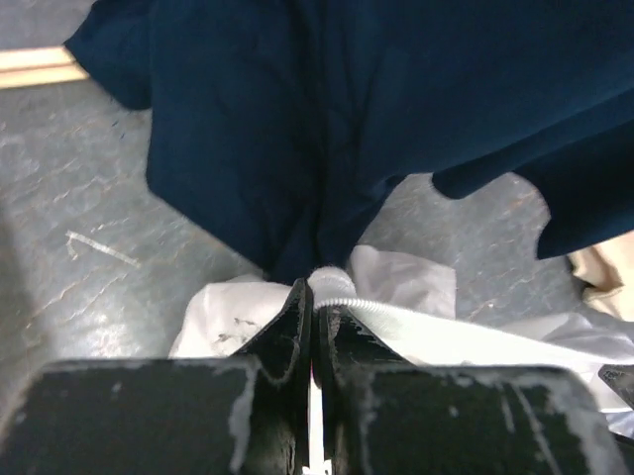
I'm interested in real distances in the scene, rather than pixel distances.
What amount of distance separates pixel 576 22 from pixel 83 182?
0.39 metres

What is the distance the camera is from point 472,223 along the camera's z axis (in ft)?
1.63

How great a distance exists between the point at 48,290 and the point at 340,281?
0.33 m

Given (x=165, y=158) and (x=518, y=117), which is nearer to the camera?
(x=518, y=117)

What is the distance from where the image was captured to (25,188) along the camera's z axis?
0.34m

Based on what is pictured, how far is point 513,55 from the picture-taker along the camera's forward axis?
0.626 ft

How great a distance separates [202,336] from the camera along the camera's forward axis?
33.3 centimetres

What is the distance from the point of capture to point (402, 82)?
0.856ft

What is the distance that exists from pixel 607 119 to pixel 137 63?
33.6 cm

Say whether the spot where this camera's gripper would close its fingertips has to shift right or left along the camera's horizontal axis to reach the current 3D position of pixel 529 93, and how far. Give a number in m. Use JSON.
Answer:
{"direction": "right", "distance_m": 0.105}

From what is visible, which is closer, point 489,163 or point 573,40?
point 573,40

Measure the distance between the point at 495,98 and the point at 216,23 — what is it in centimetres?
25.3

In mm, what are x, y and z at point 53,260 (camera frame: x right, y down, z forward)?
(-244, 22, 347)

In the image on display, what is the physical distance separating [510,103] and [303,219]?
0.775 feet

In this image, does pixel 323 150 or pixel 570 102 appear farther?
pixel 323 150

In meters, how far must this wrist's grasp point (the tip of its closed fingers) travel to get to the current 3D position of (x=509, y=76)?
0.15

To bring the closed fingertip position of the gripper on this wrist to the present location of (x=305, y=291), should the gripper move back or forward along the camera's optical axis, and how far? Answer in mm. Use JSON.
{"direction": "back", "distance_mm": 22}

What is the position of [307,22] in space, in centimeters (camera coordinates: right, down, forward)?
(-1.4, -18.8, 33.6)

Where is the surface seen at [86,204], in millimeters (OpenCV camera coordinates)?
(-221, -30, 359)

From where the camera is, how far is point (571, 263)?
54.7 centimetres

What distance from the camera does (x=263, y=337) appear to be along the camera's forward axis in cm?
9.0

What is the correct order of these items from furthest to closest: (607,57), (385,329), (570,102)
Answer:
1. (570,102)
2. (607,57)
3. (385,329)

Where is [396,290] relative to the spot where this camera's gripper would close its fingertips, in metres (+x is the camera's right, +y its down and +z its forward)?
(0.083, 0.040, 0.277)

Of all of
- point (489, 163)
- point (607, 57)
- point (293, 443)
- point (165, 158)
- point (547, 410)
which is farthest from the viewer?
point (165, 158)

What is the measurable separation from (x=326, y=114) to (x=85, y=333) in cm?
30.3

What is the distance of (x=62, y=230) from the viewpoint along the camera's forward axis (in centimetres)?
35.1

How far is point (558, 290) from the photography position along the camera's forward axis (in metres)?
0.54
